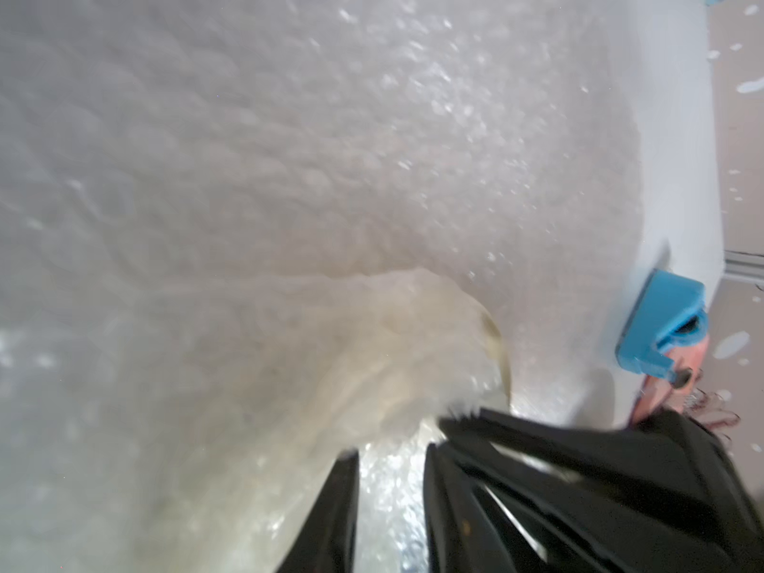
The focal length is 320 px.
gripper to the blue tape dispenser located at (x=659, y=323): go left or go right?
right
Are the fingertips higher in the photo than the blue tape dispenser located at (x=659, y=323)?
no
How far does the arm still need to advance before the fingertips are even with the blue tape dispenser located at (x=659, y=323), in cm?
approximately 20.1 cm
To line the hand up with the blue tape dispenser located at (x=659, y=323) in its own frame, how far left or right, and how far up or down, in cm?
26.2 cm right, then 8.8 cm down
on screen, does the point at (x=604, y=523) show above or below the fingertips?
below
